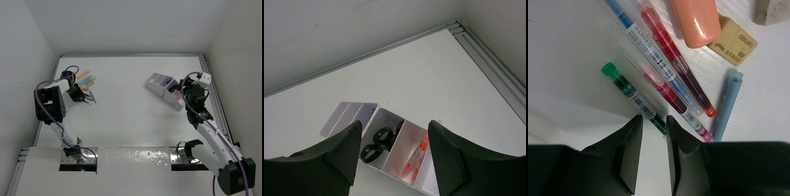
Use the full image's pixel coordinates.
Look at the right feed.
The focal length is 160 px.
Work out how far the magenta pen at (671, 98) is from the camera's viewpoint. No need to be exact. 13 centimeters.
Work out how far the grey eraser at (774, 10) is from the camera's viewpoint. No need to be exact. 10 centimeters.
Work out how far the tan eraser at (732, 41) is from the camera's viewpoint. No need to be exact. 11 centimeters.
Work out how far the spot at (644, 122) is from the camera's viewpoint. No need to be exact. 15 centimeters.
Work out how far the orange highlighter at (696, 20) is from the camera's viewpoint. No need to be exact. 9 centimeters.
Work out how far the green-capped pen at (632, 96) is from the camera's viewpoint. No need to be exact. 13 centimeters.
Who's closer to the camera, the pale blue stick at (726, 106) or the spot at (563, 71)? It looks like the spot at (563, 71) is nearer.
